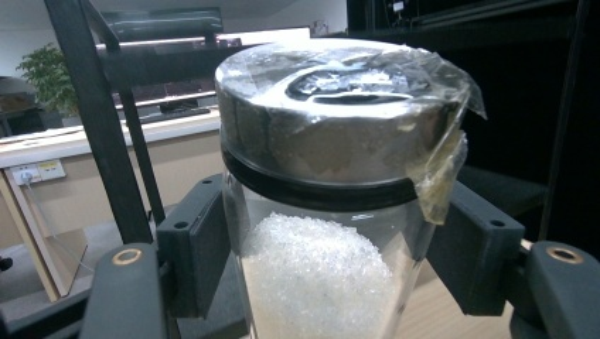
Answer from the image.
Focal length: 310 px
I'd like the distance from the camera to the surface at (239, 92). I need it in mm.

61mm.

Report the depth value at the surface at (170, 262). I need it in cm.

7cm.

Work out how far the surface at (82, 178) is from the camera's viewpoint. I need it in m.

1.31m.

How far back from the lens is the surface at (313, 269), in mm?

68mm.

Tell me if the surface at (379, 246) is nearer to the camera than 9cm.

Yes.

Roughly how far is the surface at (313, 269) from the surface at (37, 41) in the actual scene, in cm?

483cm.

